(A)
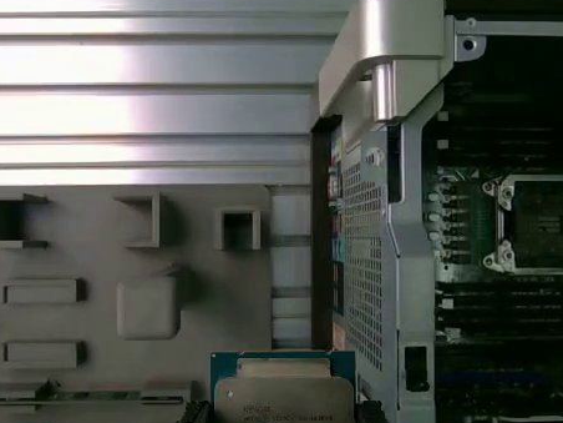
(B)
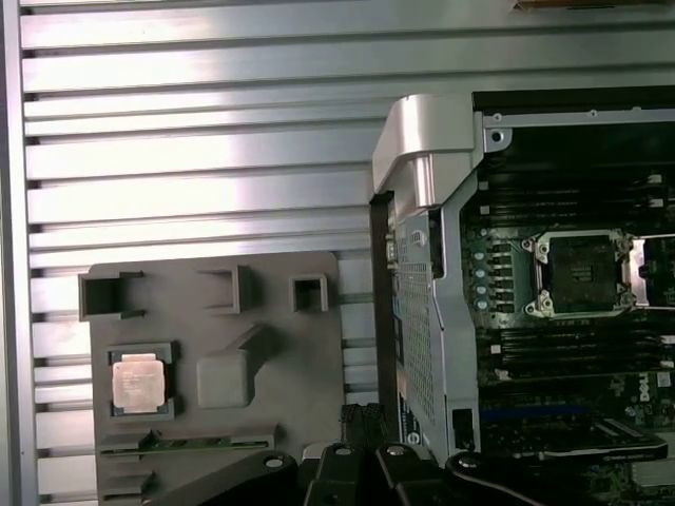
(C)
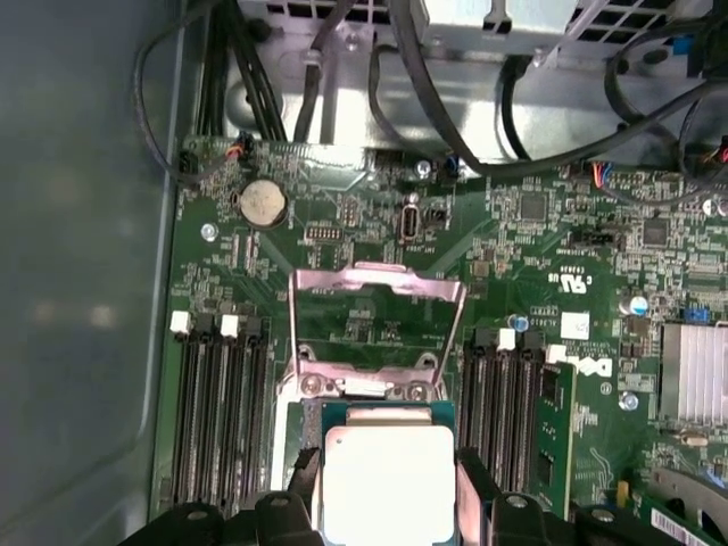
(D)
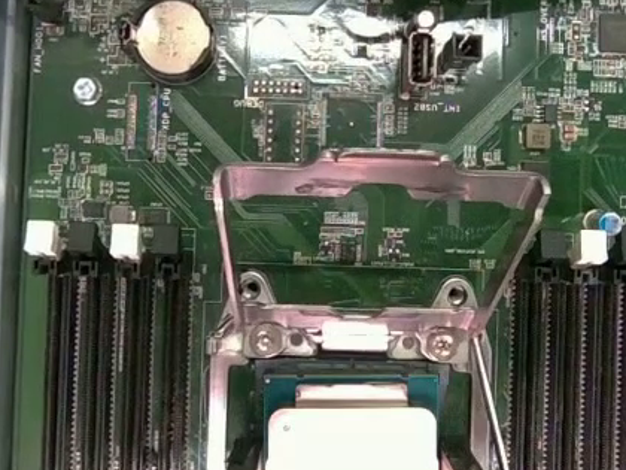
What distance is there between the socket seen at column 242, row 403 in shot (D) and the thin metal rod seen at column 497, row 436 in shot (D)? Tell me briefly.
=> About 70 millimeters.
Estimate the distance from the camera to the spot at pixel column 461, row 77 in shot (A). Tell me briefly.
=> About 326 millimeters.
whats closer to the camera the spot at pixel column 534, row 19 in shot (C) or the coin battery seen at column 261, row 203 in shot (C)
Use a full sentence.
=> Pretty sure it's the spot at pixel column 534, row 19 in shot (C).
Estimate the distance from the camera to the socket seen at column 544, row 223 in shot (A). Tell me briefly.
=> Around 383 millimeters.
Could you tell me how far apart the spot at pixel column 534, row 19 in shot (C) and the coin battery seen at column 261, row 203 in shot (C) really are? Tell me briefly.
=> It's about 126 millimeters.
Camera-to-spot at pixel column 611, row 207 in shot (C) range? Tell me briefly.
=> It's roughly 211 millimeters from the lens.
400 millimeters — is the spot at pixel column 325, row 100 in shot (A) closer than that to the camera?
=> Yes
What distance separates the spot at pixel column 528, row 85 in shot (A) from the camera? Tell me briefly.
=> 338 millimeters.
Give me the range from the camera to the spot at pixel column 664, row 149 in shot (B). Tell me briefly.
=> Somewhere near 299 millimeters.
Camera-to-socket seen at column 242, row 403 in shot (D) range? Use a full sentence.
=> The socket seen at column 242, row 403 in shot (D) sits about 162 millimeters away.
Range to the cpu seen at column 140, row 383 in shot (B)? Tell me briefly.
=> About 347 millimeters.
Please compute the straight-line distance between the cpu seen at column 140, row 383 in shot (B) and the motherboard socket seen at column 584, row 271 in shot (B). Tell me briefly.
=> About 390 millimeters, straight-line.
